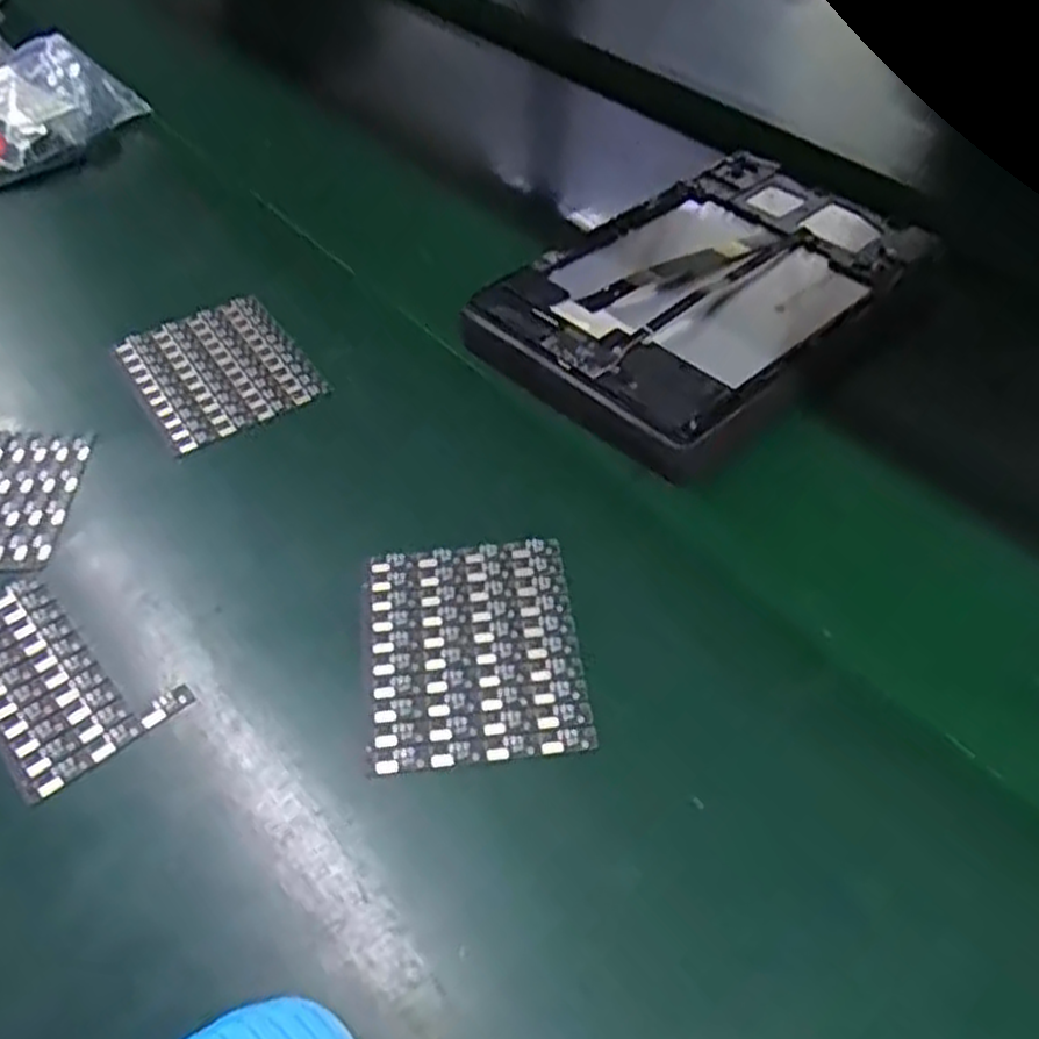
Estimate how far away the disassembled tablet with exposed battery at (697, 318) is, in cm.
50.7
